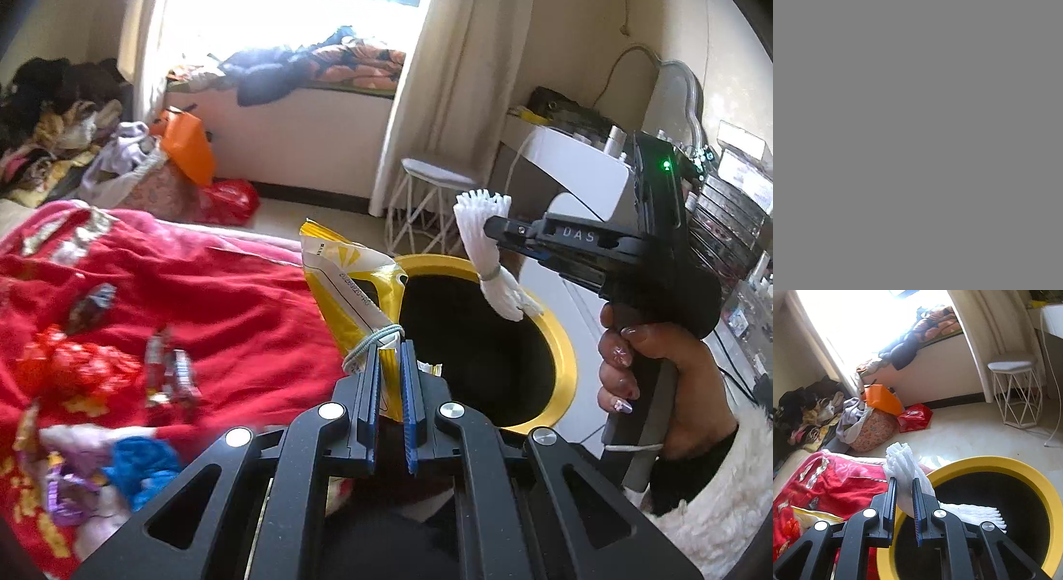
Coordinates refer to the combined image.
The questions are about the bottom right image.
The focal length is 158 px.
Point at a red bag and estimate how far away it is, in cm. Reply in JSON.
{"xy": [914, 418], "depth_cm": 149.0}
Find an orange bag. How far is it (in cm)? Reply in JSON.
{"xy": [882, 398], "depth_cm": 151.5}
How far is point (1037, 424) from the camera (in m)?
0.770
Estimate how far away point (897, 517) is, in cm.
24.5
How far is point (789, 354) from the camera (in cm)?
188.8
